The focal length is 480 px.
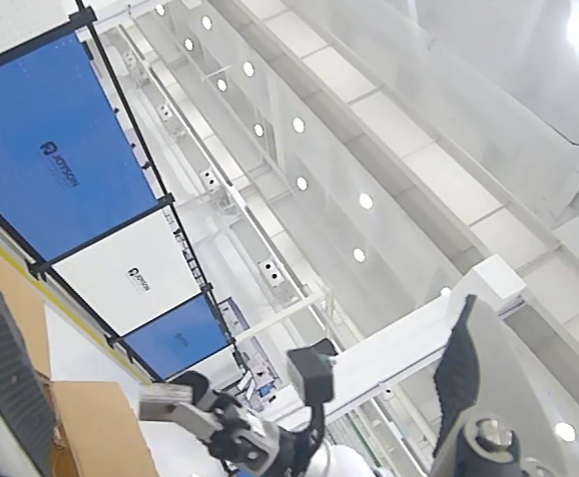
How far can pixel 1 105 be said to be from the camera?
2.434 meters

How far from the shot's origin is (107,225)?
349.8 cm

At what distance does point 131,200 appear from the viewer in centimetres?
346.5

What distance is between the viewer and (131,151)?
10.314ft

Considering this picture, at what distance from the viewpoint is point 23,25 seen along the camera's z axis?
2.231 metres

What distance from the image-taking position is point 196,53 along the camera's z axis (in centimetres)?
1043.0

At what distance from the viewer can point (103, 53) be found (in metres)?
2.588

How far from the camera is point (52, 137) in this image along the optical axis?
2.736 meters

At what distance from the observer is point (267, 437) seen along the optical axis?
18.72 inches
